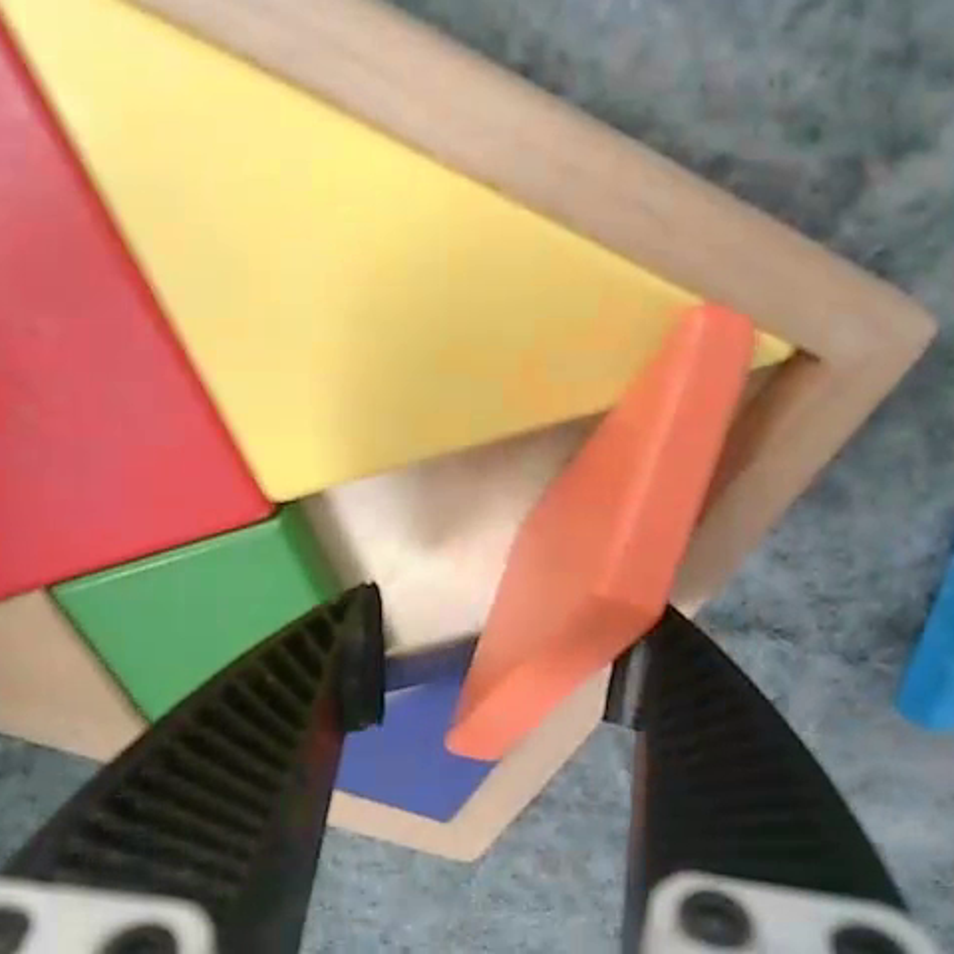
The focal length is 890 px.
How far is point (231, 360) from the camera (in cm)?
11.0
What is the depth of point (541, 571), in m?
0.11
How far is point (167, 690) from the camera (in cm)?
13.8
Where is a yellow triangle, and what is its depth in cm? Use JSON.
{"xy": [380, 317], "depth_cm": 10.7}
